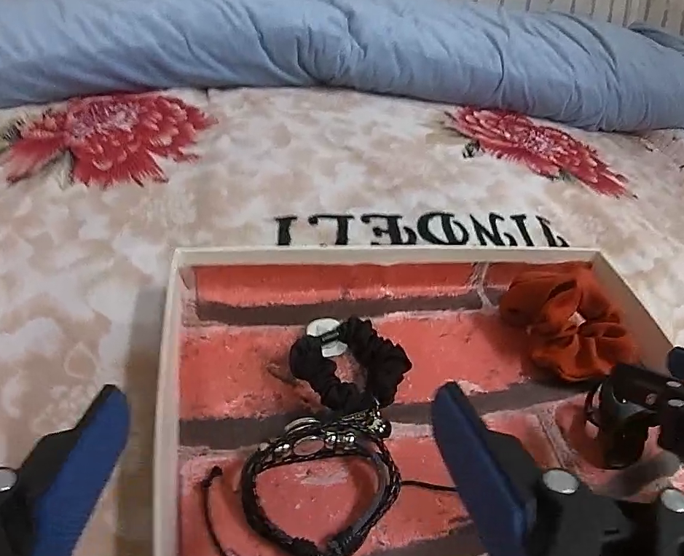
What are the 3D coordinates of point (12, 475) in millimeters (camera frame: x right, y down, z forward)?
(-63, 40, 64)

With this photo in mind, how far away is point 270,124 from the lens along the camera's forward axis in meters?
0.497

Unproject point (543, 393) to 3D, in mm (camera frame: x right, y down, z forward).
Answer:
(126, 70, 252)

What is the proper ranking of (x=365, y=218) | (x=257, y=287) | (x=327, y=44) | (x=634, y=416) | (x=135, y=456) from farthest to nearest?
(x=327, y=44), (x=365, y=218), (x=257, y=287), (x=634, y=416), (x=135, y=456)

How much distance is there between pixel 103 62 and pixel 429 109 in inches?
18.57

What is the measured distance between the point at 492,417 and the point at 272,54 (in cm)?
54.2

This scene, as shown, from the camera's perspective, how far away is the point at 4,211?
30.5 centimetres

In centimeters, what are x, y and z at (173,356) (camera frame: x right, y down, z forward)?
(-8.2, 3.9, 20.7)

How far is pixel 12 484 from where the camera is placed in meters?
0.062

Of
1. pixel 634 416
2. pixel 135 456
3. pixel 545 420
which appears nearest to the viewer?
pixel 135 456

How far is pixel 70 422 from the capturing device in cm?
18.2

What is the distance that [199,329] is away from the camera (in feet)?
0.812

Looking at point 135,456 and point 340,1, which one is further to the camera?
point 340,1

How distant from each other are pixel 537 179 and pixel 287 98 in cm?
33.9

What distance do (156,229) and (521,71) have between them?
629 mm

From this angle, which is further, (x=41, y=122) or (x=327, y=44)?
(x=327, y=44)

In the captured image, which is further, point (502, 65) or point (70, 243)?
point (502, 65)

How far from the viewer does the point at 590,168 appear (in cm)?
56.5

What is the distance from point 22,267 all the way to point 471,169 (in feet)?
1.441

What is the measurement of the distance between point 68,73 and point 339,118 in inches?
14.99

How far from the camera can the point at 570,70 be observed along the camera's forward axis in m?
0.669

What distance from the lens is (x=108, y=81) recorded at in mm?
517

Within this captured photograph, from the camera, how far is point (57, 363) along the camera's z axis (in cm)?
20.6
